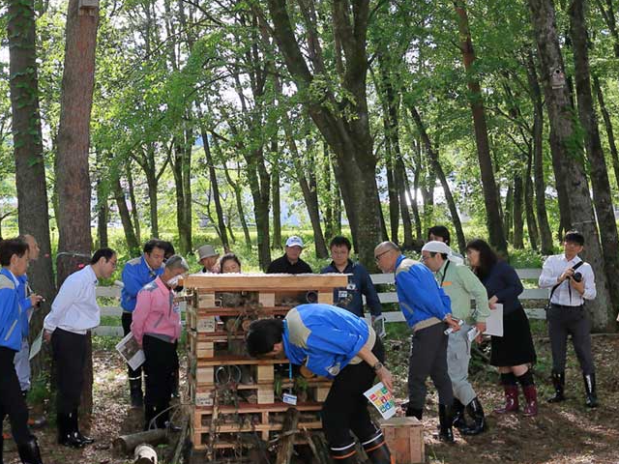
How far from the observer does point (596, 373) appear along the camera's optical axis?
1093cm

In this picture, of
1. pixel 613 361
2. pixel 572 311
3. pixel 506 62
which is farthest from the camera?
pixel 506 62

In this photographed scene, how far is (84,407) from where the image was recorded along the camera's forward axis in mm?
8364

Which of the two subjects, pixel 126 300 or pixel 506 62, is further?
pixel 506 62

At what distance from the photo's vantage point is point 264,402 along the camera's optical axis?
674 centimetres

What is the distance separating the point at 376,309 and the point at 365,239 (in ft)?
16.3

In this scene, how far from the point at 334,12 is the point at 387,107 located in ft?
42.0

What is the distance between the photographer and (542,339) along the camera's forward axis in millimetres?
13152

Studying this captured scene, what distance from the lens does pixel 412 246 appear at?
2983 cm

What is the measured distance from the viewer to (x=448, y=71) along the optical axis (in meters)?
19.5

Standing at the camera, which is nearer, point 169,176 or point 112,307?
point 112,307

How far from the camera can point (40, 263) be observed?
9.13 metres

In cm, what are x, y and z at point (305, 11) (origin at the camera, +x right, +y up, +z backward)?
(-8, 399, -1407)

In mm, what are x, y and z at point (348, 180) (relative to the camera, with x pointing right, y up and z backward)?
(771, 1017, -15261)

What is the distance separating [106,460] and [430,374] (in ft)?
10.5

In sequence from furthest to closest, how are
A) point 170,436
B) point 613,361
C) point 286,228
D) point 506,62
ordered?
point 286,228
point 506,62
point 613,361
point 170,436

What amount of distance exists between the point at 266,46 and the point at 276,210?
19.1m

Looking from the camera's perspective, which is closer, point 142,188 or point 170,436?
point 170,436

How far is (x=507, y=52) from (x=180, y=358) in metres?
11.2

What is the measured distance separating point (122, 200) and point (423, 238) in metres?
14.4

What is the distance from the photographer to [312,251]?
38.2 m

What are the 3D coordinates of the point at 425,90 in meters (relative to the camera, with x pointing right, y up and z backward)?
(3.10, 3.79, -20.76)

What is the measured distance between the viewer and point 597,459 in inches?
284
